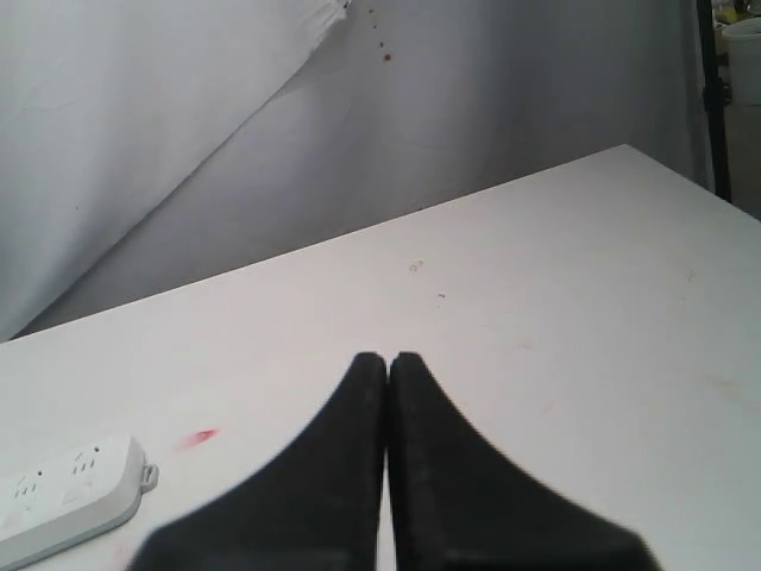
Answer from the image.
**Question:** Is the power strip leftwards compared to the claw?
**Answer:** yes

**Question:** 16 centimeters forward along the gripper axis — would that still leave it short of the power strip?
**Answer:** yes

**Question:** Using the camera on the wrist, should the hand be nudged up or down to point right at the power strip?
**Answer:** down

